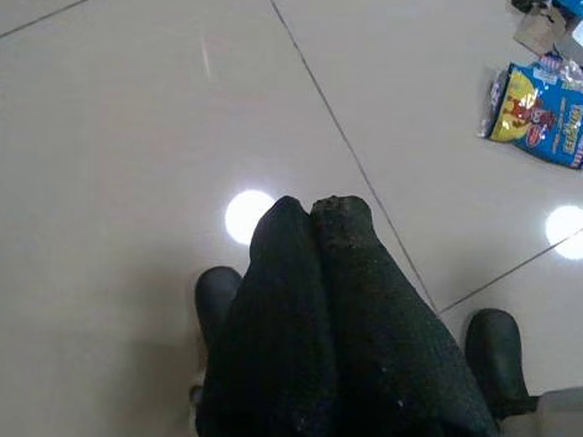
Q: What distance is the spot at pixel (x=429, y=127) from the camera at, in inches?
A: 26.6
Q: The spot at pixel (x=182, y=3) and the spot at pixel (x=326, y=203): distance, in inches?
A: 24.4
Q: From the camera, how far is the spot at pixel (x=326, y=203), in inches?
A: 3.7
